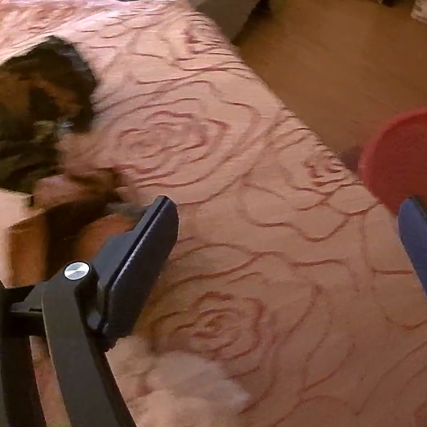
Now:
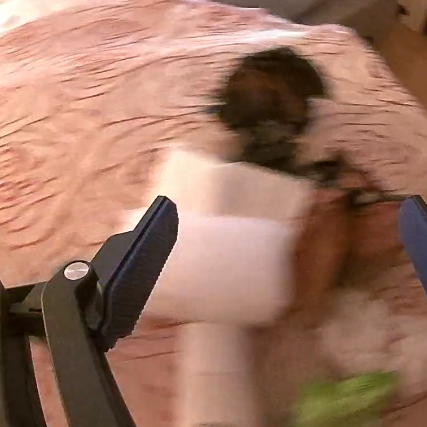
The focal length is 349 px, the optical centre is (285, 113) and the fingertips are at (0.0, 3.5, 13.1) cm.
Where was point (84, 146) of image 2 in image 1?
out of view
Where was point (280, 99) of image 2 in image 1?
[49, 97]
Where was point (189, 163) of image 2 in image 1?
out of view
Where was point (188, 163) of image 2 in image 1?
out of view
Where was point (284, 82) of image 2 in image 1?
[47, 78]
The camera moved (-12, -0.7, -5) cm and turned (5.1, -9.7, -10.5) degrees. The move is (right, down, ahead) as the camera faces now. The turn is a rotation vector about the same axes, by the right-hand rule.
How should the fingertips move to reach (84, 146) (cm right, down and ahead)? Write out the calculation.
Same point in image 1: out of view, so can't triangulate
Estimated depth: about 24.6 cm
Right of the camera: about -16.2 cm
Down from the camera: about 2.7 cm
Offset = (right, down, depth) - fingertips = (-16.2, 2.7, 24.6) - (0.0, 3.5, 13.1) = (-16.2, -0.8, 11.5) cm
Between the fingers? no
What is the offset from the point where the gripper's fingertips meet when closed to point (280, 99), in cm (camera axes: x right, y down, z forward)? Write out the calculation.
Same point in image 1: (49, 97)
Lens distortion: too large to triangulate
Estimated depth: about 27.7 cm
Right of the camera = (x - centre x) * depth / focal length = (280 - 285) * 27.7 / 349 = -0.4 cm
Down from the camera = (y - centre y) * depth / focal length = (99 - 113) * 27.7 / 349 = -1.1 cm
Offset = (right, down, depth) - fingertips = (-0.4, -1.1, 27.7) - (0.0, 3.5, 13.1) = (-0.4, -4.6, 14.6) cm
Between the fingers? no
